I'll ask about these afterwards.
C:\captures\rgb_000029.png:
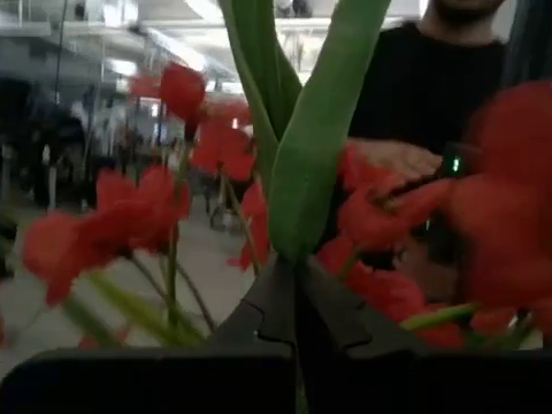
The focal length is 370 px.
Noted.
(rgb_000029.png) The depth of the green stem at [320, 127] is 98 mm.
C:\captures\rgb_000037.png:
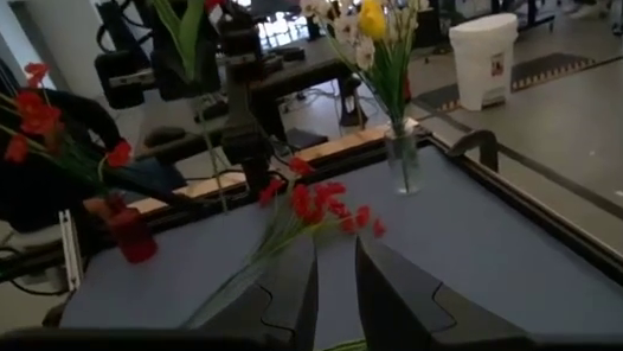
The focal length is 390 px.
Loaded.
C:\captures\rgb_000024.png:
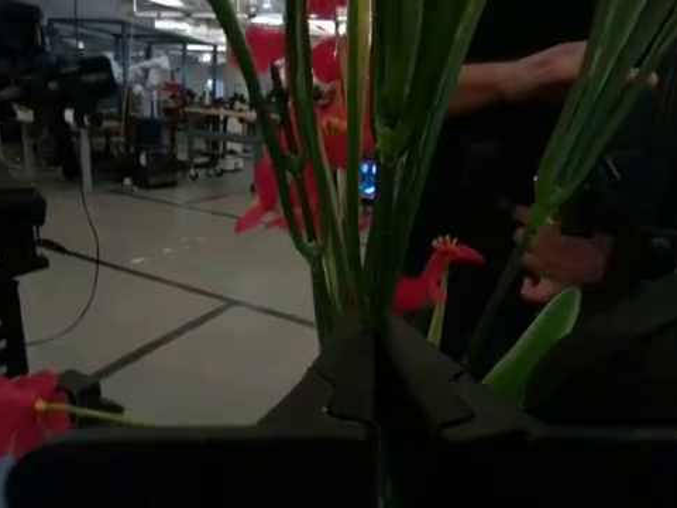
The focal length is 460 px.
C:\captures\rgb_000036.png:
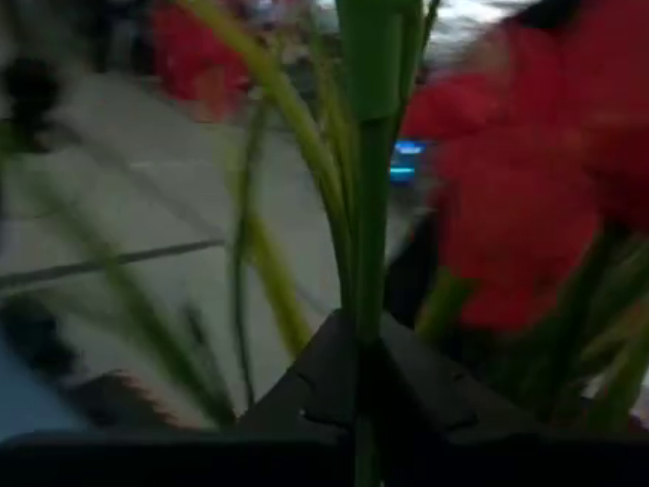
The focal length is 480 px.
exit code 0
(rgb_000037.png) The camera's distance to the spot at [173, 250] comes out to 702 mm.
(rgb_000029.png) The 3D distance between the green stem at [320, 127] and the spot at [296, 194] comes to 19 mm.
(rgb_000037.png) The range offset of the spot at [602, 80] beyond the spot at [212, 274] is 2385 mm.
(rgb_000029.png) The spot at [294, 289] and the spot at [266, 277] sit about 8 mm from each other.
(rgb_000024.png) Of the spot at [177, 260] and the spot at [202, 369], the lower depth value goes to the spot at [202, 369].
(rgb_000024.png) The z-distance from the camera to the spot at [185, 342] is 2178 mm.
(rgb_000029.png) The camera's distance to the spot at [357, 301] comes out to 76 mm.
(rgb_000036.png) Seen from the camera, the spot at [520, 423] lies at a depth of 60 mm.
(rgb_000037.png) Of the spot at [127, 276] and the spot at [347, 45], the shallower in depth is the spot at [347, 45].
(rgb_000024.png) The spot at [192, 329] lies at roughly 2303 mm from the camera.
